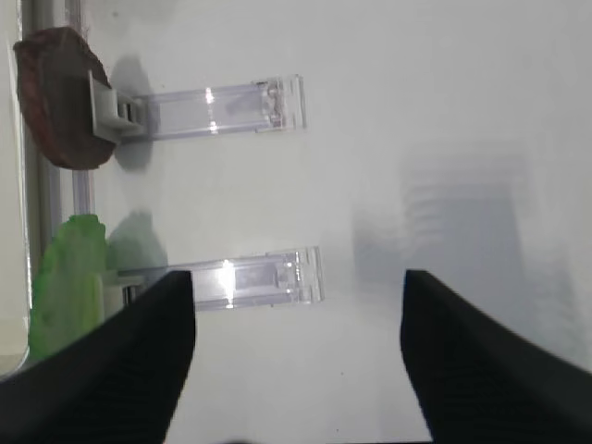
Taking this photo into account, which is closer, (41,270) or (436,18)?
(41,270)

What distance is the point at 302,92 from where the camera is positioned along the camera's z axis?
0.33 m

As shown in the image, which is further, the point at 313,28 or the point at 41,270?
the point at 313,28

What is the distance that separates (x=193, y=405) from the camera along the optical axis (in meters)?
0.33

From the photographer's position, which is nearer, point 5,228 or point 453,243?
point 453,243

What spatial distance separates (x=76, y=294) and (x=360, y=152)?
20.6 centimetres

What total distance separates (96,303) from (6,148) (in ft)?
0.52

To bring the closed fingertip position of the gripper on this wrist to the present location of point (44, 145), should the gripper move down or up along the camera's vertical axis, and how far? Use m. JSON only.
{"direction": "up", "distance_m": 0.060}

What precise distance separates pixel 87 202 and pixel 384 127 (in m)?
0.23

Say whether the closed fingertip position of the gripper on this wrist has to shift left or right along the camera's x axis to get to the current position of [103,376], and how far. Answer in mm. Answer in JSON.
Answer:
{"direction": "left", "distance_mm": 30}

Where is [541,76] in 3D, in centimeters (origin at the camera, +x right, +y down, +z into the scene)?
(16.9, -9.1, 31.7)

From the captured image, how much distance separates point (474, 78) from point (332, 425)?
263mm

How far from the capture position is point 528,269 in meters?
0.31

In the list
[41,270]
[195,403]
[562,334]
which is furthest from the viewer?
[195,403]

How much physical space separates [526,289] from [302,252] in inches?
6.09

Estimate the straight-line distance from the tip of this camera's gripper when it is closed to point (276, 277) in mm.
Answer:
206

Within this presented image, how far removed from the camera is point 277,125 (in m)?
0.33

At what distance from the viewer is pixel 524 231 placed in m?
0.31

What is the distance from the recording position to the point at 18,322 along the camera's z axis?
1.117 ft

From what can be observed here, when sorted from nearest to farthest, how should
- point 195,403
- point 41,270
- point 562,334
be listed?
point 41,270 < point 562,334 < point 195,403

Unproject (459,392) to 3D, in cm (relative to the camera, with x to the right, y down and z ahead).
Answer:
(3.0, 3.5, 8.6)

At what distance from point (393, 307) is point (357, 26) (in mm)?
204

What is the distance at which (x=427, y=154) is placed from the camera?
0.32m

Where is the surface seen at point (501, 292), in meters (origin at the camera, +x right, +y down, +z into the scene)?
(0.139, 0.058, 0.311)

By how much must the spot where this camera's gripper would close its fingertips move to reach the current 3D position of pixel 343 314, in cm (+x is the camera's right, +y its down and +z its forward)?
(3.2, 5.0, 19.8)

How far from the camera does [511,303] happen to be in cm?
31.0

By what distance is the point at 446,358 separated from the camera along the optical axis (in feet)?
0.30
